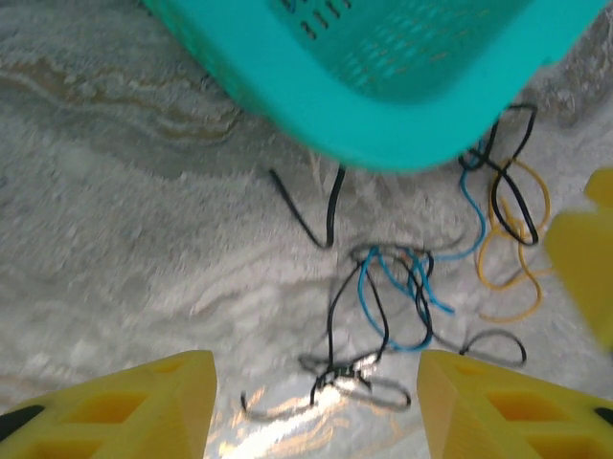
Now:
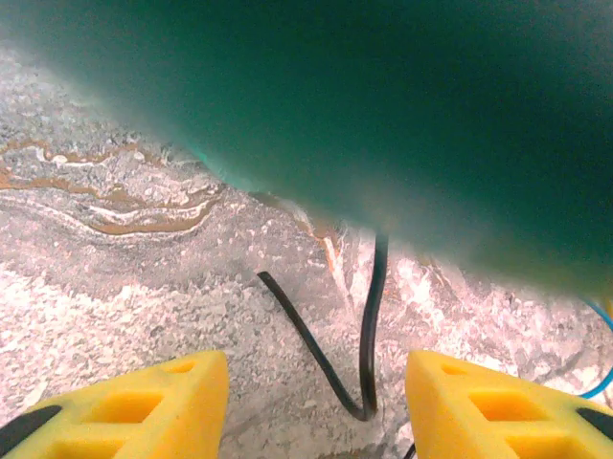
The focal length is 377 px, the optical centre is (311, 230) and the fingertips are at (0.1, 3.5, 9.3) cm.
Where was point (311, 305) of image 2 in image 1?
[298, 192]
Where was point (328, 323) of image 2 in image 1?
[307, 204]
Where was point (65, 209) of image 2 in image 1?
[141, 120]
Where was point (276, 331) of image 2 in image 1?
[276, 206]
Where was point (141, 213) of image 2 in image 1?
[190, 125]
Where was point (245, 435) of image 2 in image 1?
[256, 264]
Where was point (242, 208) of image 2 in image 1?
[255, 126]
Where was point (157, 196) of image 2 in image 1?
[200, 114]
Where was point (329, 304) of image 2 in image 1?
[309, 192]
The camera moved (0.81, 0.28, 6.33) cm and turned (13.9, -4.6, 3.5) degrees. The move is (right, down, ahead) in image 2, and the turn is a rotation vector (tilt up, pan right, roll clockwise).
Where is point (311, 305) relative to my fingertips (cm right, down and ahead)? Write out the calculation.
Match in image 1: (298, 192)
Lens distortion: small
With the camera's turn undone = (298, 192) rotated by (-13.9, 4.6, -3.5) degrees = (329, 284)
Disparity in y = 284 − 305 = -21 px
Pixels from centre = 284 − 230 = 54 px
Depth = (focal length × move down − pixels from centre × move ahead) ÷ disparity = (377 × 0.28 − 54 × 6.33) ÷ (-21) = (105.56 − 341.82) ÷ (-21) = -236.26 ÷ (-21) = 11.3 cm
Right of the camera = (x − centre x) × depth ÷ focal length = (311 − 311) × 11.3 ÷ 377 = 0.0 cm
Down from the camera = (y − centre y) × depth ÷ focal length = (305 − 230) × 11.3 ÷ 377 = 2.2 cm
From the fingertips = (right, down, depth) − fingertips = (0.0, 2.2, 11.3) − (0.1, 3.5, 9.3) = (-0.1, -1.3, 2.0) cm
Would closing now pinch that exact spot? no
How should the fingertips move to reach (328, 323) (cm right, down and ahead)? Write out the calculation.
Match in image 1: (307, 204)
Lens distortion: small
With the camera's turn undone = (307, 204) rotated by (-13.9, 4.6, -3.5) degrees = (339, 296)
Disparity in y = 296 − 323 = -27 px
Pixels from centre = 296 − 230 = 66 px
Depth = (focal length × move down − pixels from centre × move ahead) ÷ disparity = (377 × 0.28 − 66 × 6.33) ÷ (-27) = (105.56 − 417.78) ÷ (-27) = -312.22 ÷ (-27) = 11.6 cm
Right of the camera = (x − centre x) × depth ÷ focal length = (328 − 311) × 11.6 ÷ 377 = 0.5 cm
Down from the camera = (y − centre y) × depth ÷ focal length = (323 − 230) × 11.6 ÷ 377 = 2.9 cm
From the fingertips = (right, down, depth) − fingertips = (0.5, 2.9, 11.6) − (0.1, 3.5, 9.3) = (0.4, -0.6, 2.3) cm
Would closing now pinch that exact spot? no
